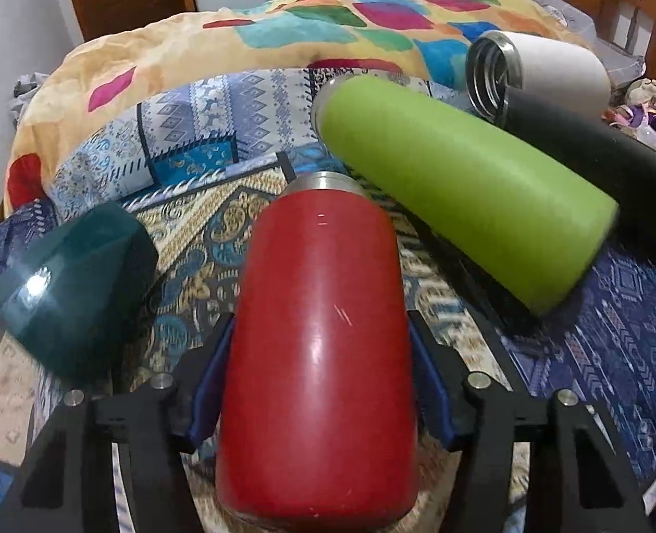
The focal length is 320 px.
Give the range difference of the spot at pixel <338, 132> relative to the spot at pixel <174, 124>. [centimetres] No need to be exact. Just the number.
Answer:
-15
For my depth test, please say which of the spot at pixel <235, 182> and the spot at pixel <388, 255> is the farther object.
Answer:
spot at pixel <235, 182>
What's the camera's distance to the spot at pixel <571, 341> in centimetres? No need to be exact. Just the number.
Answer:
12
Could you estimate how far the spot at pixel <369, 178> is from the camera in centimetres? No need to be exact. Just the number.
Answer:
18
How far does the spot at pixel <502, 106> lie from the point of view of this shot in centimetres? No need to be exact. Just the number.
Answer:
15
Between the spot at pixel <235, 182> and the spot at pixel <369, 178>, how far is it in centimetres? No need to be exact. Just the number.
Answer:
9
